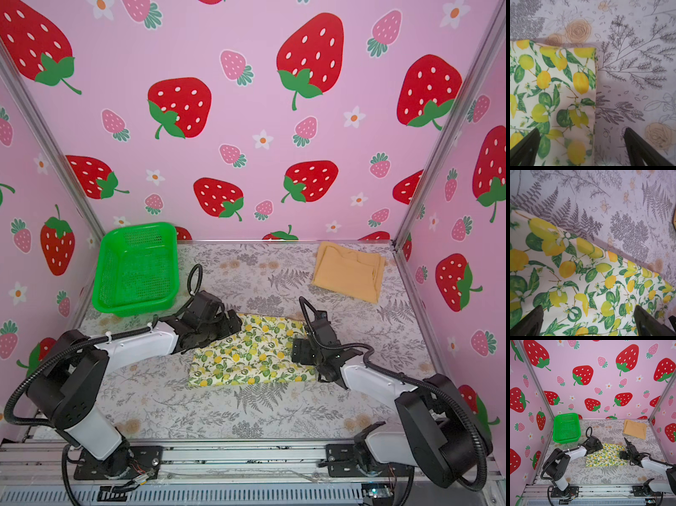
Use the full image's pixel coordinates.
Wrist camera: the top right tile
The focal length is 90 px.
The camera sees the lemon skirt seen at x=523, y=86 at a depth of 0.12 m.
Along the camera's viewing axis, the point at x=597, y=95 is 0.13 m out.
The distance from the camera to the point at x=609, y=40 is 0.14 m.
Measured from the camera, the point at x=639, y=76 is 0.13 m away.
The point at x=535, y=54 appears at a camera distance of 0.12 m.
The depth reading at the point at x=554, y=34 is 0.14 m.
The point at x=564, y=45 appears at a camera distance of 0.14 m.
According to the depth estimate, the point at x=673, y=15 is 0.14 m from the camera.
